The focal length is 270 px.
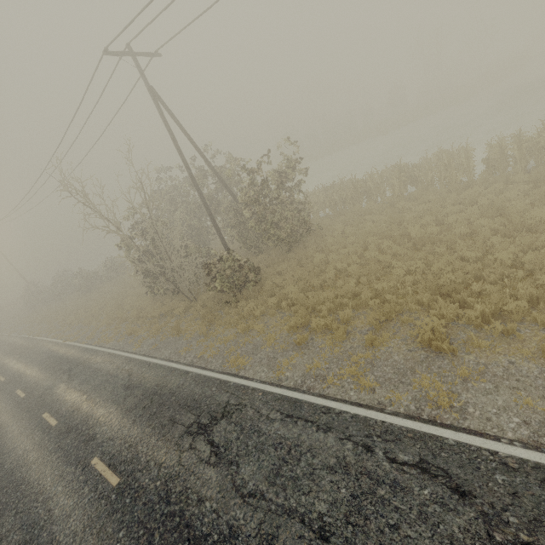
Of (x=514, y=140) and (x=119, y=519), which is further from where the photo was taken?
(x=514, y=140)

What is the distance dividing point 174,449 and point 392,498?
214 inches

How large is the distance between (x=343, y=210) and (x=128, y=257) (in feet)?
44.1

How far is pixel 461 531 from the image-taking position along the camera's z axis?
12.9 feet

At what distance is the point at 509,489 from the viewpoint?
4098mm

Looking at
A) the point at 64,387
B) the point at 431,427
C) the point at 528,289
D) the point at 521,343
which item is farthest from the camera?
the point at 64,387

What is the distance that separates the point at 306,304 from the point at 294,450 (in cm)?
531

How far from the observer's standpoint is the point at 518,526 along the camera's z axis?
3748mm

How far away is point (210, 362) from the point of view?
10.3 meters

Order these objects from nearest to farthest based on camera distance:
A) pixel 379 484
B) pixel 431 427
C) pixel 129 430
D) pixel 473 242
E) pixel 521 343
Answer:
pixel 379 484, pixel 431 427, pixel 521 343, pixel 129 430, pixel 473 242

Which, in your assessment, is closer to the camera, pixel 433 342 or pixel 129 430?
pixel 433 342

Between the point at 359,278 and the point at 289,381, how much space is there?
535 centimetres

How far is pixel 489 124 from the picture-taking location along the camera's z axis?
2225 cm

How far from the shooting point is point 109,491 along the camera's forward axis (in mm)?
7008

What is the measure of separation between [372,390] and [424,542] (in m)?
2.84

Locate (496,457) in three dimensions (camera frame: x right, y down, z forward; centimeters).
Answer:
(369, 305, 448)

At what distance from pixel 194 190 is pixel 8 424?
1649 cm

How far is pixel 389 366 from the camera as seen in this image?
696 cm

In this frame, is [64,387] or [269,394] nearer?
[269,394]

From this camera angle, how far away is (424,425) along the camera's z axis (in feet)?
17.5

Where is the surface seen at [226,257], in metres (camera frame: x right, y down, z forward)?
(-2.24, -0.73, 13.38)
